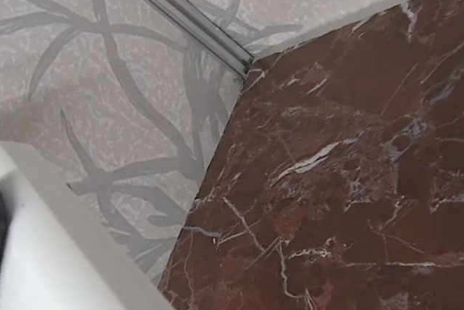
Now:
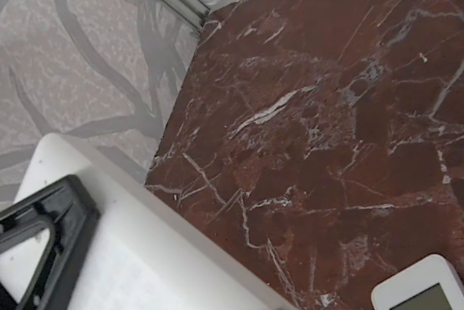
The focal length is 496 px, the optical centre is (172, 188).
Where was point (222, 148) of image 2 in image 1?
[262, 195]
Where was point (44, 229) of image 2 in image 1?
moved
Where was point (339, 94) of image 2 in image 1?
[381, 149]
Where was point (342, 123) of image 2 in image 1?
[384, 177]
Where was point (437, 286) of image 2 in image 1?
out of view
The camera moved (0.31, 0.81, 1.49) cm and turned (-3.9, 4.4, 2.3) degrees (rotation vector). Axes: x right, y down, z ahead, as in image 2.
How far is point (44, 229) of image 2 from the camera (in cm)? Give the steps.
Same point in image 1: it moved, so can't triangulate
Estimated depth ≈ 15.1 cm
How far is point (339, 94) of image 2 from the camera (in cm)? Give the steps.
Same point in image 1: (381, 149)
Lens distortion: small, but non-square pixels can throw off triangulation
Estimated depth ≈ 47.1 cm
